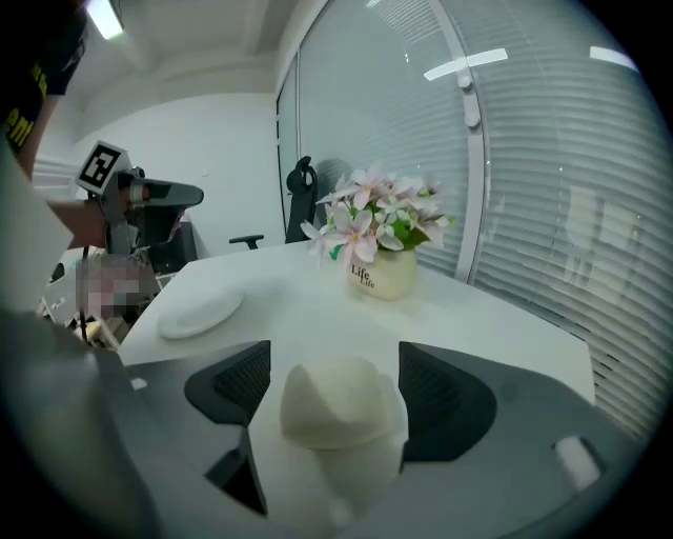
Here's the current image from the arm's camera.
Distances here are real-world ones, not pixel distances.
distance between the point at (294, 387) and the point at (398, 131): 612 mm
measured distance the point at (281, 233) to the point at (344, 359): 2129 mm
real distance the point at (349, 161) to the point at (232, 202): 1709 mm
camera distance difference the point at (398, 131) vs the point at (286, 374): 241 mm
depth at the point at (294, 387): 116 mm
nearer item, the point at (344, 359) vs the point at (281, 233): The point at (344, 359)
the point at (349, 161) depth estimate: 601 mm
